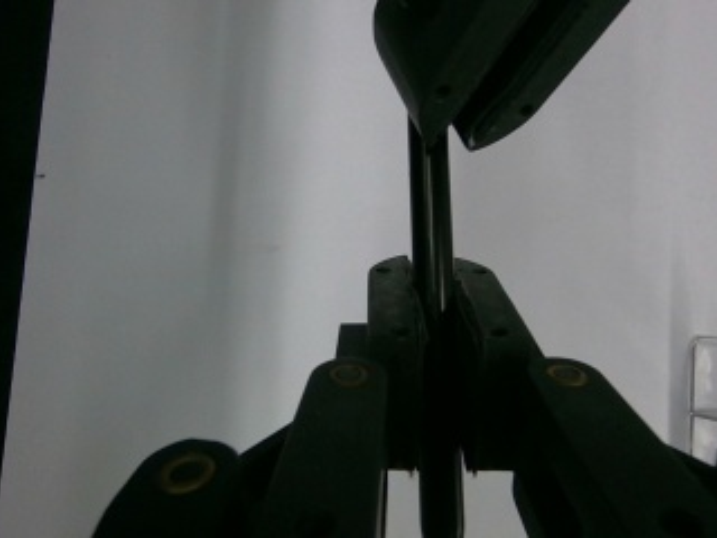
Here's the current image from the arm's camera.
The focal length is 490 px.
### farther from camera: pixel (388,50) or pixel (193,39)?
pixel (193,39)

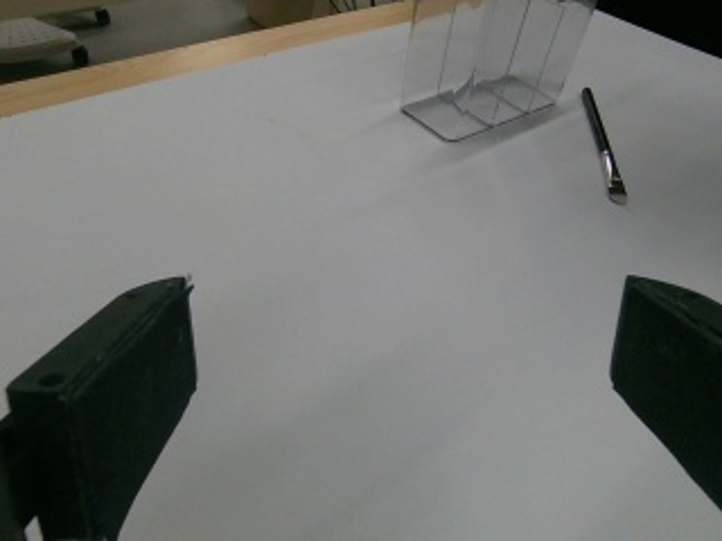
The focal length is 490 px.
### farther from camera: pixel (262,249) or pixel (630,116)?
pixel (630,116)

